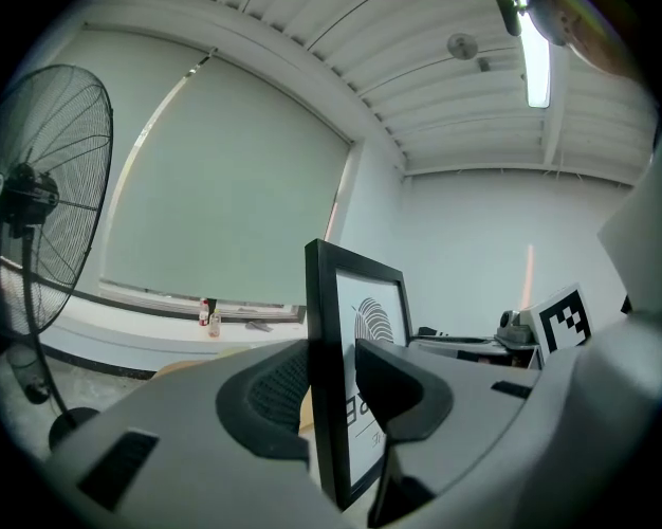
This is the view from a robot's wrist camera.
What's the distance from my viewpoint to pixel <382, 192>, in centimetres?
210.8

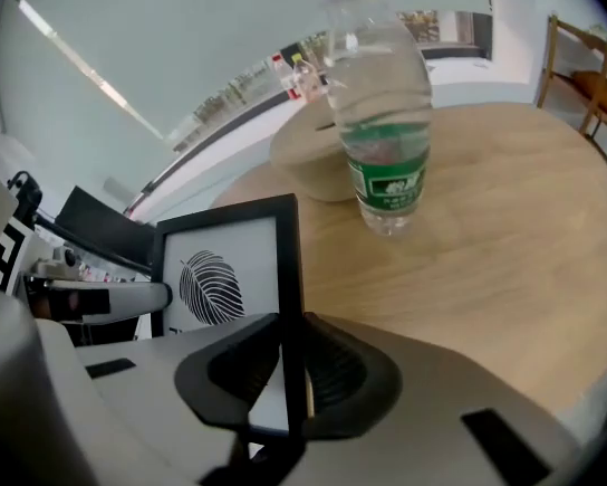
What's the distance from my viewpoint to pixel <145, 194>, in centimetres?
120.7

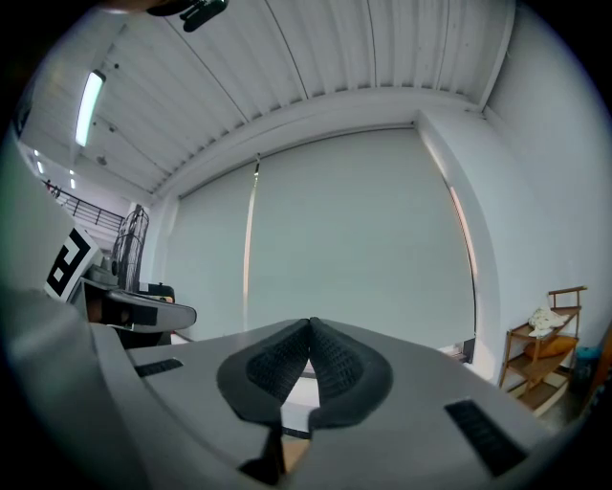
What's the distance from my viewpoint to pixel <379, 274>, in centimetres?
100.3

